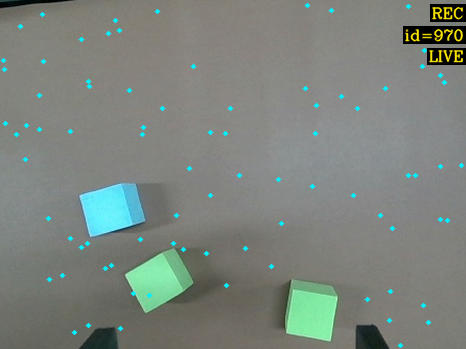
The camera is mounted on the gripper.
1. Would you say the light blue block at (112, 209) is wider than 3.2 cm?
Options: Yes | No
Yes
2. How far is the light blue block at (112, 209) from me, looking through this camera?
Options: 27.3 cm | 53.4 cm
53.4 cm
